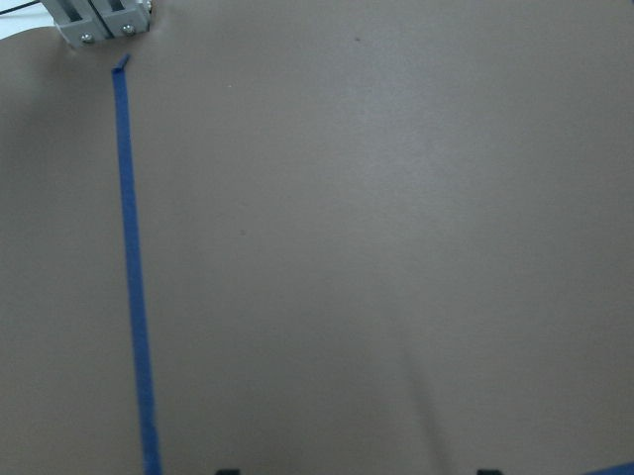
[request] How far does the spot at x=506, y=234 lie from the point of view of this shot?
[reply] Somewhere near 29.0 centimeters.
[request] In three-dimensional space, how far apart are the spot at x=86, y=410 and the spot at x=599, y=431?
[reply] Close to 28.9 centimeters.
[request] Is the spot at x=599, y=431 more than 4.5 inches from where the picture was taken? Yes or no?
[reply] yes
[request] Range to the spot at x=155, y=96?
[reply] Looks like 34.4 centimeters.
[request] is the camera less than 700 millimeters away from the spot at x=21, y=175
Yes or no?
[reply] yes
